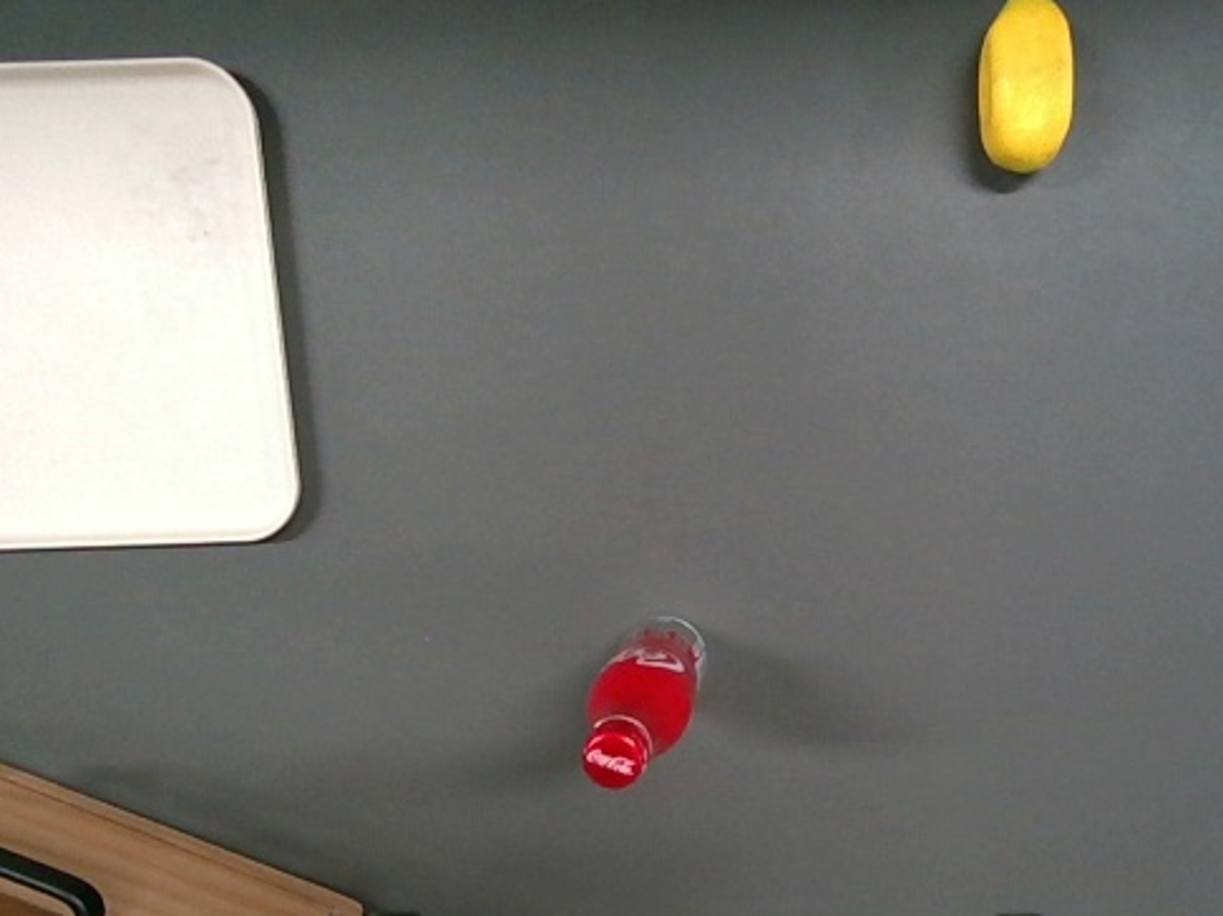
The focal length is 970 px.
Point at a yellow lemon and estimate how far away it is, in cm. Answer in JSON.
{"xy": [1030, 84], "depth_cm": 49.8}
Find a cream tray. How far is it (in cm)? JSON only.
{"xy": [94, 298], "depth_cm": 56.6}
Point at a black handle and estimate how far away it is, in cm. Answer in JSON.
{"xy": [46, 879], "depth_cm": 50.2}
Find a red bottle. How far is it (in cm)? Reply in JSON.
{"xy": [642, 705], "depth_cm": 46.1}
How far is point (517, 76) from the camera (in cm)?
54.5
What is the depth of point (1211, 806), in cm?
62.8
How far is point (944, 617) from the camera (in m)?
0.60
